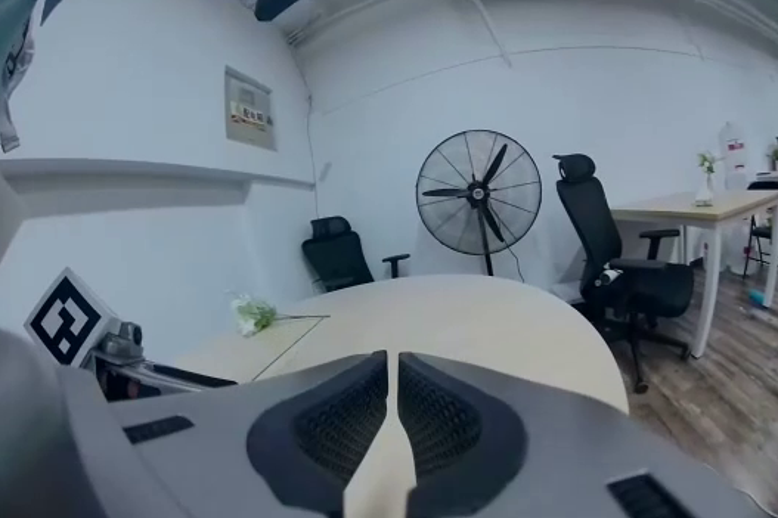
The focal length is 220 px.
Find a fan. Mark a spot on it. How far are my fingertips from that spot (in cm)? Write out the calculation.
Where the fingertips would meet: at (379, 345), depth ≈ 10.7 cm
Fan: at (479, 182), depth ≈ 133.3 cm
Ahead = object depth - fingertip depth = 133.3 - 10.7 = 122.6 cm
Right of the fingertips ≈ 54.7 cm
Down from the fingertips ≈ -42.6 cm
Straight-line distance = √(ahead² + right² + down²) = √(122.6² + 54.7² + (-42.6)²) = 140.8 cm
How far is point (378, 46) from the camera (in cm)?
164.9
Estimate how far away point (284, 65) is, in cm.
159.9
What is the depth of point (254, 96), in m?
1.305
